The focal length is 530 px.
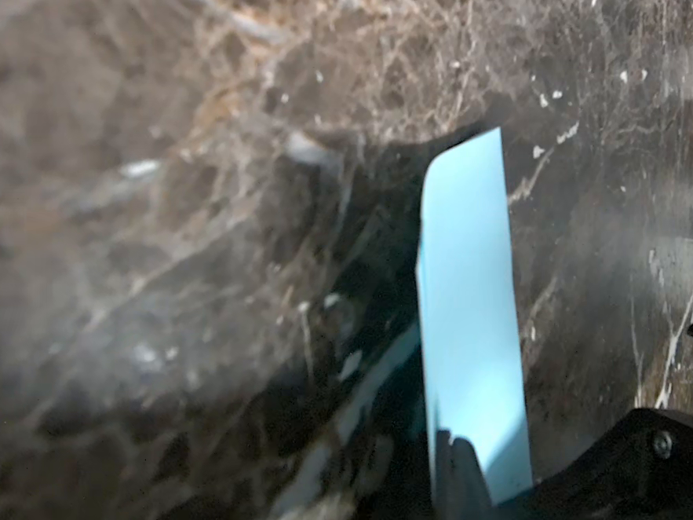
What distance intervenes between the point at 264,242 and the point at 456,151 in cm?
4.4

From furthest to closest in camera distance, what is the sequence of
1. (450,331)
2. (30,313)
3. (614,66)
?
(614,66), (450,331), (30,313)

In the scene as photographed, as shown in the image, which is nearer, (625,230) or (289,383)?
(289,383)

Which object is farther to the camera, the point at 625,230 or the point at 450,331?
the point at 625,230

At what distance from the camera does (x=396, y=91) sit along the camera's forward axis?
0.088 metres

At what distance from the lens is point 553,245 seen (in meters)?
0.143

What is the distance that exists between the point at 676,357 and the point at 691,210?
8.2 centimetres

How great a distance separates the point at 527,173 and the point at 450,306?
0.152 ft

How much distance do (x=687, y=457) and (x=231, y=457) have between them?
11.4 cm

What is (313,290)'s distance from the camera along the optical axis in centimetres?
8.1

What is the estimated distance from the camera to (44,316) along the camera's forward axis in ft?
0.190

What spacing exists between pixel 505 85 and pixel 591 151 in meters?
0.062

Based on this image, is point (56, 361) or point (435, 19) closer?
point (56, 361)

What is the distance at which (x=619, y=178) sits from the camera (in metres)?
0.182

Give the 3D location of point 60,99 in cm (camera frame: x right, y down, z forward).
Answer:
(-2.7, -1.5, 5.5)

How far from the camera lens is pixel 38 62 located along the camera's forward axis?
0.053 meters

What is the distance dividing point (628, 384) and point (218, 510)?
0.189 meters

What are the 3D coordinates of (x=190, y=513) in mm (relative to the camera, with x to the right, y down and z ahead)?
(-17, 27, 73)

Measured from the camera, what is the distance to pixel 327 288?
8.4 centimetres

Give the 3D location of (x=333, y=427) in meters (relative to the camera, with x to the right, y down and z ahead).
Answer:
(-0.001, 0.023, 0.089)

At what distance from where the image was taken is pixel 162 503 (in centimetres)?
7.0

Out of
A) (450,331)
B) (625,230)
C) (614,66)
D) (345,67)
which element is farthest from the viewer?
(625,230)

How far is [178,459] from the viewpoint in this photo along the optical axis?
71 millimetres
